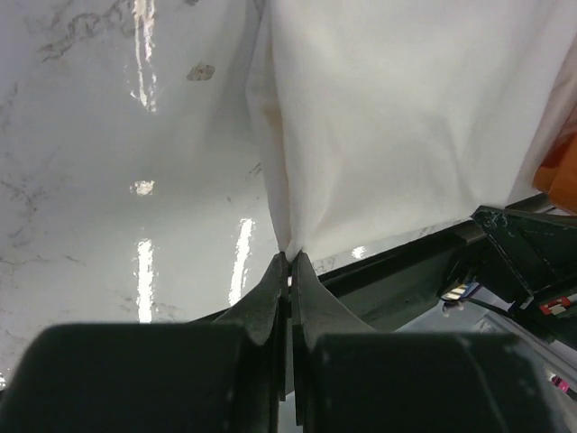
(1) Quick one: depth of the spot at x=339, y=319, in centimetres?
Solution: 8.1 cm
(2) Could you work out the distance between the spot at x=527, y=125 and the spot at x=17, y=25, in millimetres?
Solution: 344 mm
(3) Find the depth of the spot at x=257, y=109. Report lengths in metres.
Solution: 0.152 m
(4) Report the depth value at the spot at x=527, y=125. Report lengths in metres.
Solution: 0.300 m
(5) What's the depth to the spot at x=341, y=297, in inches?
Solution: 12.0 in
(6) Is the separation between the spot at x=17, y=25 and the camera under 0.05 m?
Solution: no
